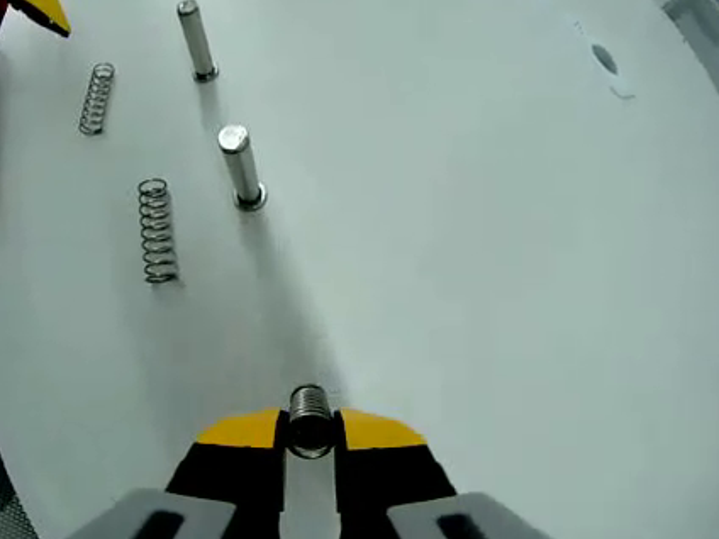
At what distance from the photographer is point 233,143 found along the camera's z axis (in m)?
0.116

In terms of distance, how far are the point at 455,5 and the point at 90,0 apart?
322mm

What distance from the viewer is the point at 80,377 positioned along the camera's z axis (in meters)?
0.137

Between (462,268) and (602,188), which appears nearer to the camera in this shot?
(462,268)

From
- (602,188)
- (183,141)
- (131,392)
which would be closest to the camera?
(131,392)

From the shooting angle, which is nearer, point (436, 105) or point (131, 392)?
point (131, 392)

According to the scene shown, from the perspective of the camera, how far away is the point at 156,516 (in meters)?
0.045

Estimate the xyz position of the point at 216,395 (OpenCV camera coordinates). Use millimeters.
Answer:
(-65, 60, 151)

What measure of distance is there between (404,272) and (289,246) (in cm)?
5.8

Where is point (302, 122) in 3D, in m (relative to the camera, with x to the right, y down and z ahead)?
(-0.030, -0.081, 0.185)

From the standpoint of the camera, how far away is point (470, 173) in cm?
19.7

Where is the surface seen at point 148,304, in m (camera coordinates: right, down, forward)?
(-0.102, 0.019, 0.152)

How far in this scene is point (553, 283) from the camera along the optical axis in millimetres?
195

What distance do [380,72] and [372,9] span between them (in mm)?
68

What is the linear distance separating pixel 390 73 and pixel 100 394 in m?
0.250

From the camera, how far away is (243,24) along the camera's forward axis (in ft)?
0.634

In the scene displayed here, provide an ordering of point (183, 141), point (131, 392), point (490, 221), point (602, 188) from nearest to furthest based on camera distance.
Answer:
point (131, 392) < point (183, 141) < point (490, 221) < point (602, 188)

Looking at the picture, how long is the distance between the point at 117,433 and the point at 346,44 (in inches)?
10.51

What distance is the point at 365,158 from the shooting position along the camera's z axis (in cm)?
18.7

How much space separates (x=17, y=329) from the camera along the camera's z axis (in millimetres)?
132

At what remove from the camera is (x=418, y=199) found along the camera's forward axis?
0.188m

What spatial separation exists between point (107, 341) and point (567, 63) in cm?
40.0

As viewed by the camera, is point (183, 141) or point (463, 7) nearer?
point (183, 141)
